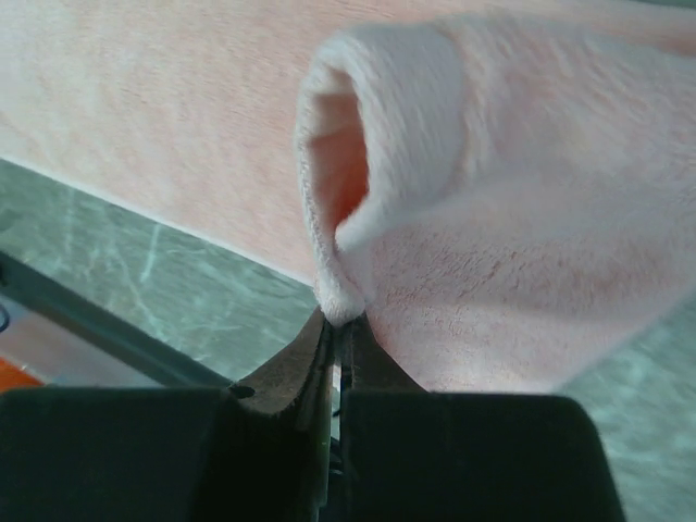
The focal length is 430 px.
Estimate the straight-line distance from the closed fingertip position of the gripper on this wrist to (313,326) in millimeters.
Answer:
33

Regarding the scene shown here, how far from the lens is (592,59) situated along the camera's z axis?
128mm

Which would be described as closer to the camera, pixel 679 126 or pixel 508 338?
pixel 679 126

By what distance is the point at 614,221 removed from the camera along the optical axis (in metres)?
0.155

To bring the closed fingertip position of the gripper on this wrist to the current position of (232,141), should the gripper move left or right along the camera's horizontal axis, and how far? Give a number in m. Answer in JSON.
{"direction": "left", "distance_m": 0.060}

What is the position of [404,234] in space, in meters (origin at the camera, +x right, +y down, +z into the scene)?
(0.018, -0.009, 0.165)

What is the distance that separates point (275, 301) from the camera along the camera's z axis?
1.003ft

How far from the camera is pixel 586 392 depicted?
0.752 feet

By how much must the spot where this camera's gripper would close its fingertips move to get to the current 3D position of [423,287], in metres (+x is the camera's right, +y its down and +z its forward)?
(0.033, -0.006, 0.030)

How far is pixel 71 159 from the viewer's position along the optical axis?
28.1cm

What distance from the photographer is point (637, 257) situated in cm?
16.0

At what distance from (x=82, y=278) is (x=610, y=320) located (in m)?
0.474

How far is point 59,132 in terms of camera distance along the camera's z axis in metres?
0.268

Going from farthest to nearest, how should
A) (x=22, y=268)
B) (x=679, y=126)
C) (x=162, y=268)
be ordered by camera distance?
(x=22, y=268) → (x=162, y=268) → (x=679, y=126)

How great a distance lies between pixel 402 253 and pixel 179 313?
0.950ft

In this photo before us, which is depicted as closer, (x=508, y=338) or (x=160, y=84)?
(x=508, y=338)

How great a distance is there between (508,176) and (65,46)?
23.4 centimetres

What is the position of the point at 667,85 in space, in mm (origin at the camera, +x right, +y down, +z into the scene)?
(90, -50, 123)

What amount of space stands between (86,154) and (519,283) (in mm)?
270

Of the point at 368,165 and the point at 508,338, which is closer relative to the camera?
the point at 368,165

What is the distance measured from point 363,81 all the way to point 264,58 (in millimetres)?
81

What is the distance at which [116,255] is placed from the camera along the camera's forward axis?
0.370 meters

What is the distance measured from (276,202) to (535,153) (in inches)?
5.45

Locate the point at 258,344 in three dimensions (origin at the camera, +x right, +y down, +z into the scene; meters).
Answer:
(-0.083, 0.072, 0.362)

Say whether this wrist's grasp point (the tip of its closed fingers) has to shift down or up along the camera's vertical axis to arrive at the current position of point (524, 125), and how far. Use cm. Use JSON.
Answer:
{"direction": "up", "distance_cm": 6.3}

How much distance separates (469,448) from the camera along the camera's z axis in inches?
1.21

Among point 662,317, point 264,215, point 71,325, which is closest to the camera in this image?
point 662,317
